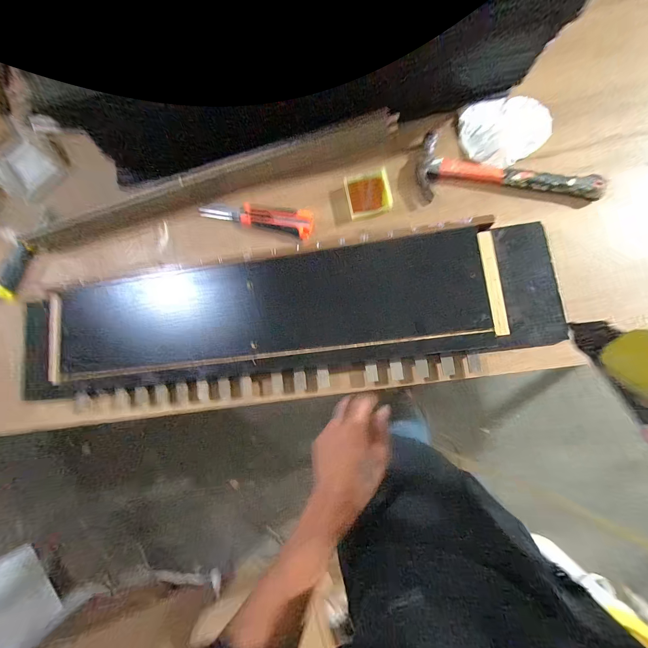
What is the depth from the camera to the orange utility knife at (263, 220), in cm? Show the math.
Edges: (199, 207), (311, 234)
Real size across the view ≈ 19.7 cm
Size in pixels = √((311 - 199)² + (234 - 207)²) = 115 px
Focal length ≈ 290 px
Depth = focal length · real size / size in pixels = 290 · 19.7 / 115 = 49.7 cm
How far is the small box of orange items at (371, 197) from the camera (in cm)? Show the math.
Edges: (347, 200), (390, 188)
Real size across the view ≈ 7.4 cm
Size in pixels = √((390 - 347)² + (200 - 188)²) = 45 px
Depth = focal length · real size / size in pixels = 290 · 7.4 / 45 = 47.7 cm
